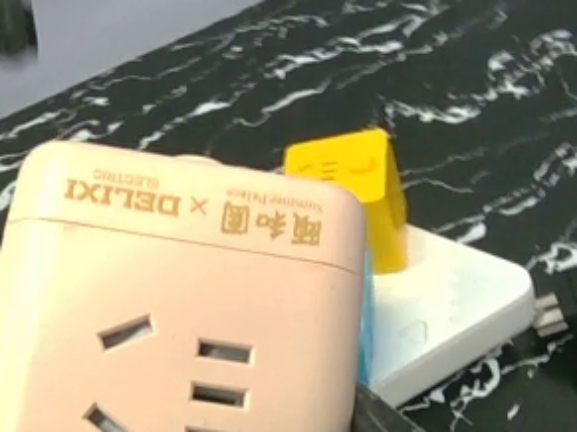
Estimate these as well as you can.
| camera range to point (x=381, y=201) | 42.1 cm |
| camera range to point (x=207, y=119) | 63.8 cm |
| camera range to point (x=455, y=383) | 44.7 cm |
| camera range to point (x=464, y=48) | 68.0 cm |
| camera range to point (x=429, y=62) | 66.9 cm |
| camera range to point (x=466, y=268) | 44.6 cm |
